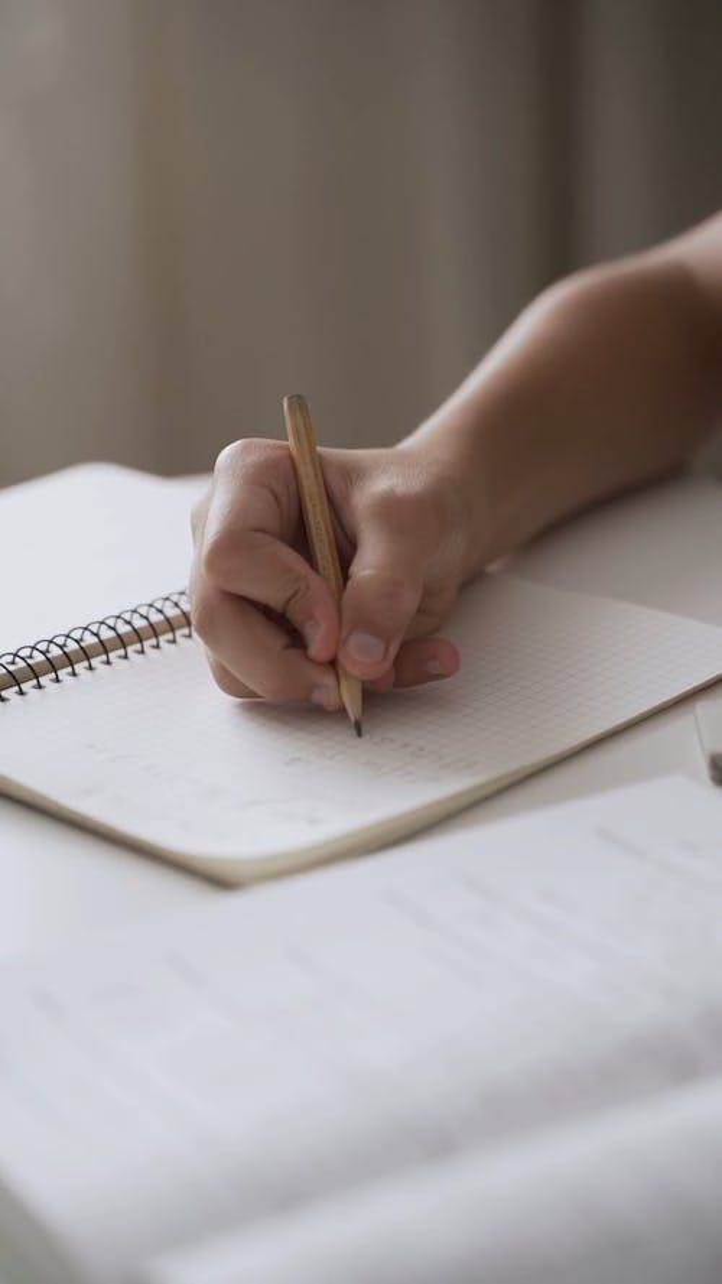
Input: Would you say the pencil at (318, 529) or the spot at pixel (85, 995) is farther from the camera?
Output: That's the pencil at (318, 529).
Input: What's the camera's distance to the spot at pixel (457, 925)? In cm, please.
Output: The depth is 66.1 centimetres.
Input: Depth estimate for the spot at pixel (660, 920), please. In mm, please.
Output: It's 662 millimetres away.
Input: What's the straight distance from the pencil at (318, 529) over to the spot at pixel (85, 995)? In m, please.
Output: Estimated: 0.258 metres.
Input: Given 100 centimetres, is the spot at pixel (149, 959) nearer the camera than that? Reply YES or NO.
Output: YES
